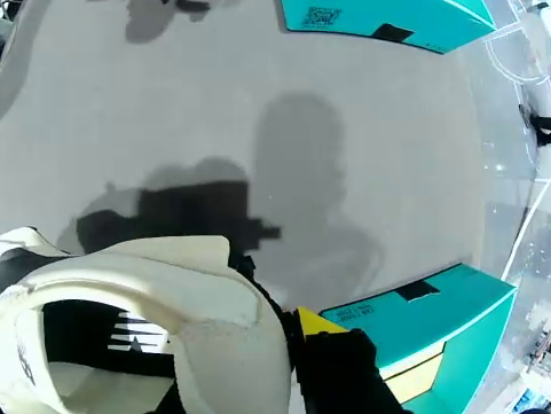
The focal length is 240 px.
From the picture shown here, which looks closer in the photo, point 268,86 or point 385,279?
point 268,86

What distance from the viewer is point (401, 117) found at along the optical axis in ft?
0.997

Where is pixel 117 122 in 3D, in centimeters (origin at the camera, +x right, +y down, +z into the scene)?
(-20.7, -11.5, 25.8)

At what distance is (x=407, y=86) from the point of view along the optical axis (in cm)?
29.9

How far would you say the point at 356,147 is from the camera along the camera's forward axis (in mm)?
301

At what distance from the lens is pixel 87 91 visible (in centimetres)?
24.3

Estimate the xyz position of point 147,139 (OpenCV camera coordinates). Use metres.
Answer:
(-0.160, -0.087, 0.267)

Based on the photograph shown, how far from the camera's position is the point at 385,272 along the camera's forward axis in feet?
1.079

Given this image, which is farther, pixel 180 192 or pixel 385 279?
pixel 385 279

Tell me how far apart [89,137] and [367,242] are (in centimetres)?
41.5

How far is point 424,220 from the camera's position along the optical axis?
327 millimetres

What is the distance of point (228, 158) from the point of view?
0.284 m

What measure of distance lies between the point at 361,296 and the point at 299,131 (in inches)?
9.80

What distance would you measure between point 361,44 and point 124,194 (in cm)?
38.9

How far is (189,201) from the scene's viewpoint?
0.932 feet

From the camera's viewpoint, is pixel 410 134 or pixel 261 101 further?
pixel 410 134

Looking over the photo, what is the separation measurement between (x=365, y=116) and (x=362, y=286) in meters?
0.240

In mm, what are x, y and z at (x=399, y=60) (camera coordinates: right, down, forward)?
(190, -232, 293)

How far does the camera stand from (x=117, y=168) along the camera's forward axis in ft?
0.871

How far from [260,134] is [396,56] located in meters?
0.254

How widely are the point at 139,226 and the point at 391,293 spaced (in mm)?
372
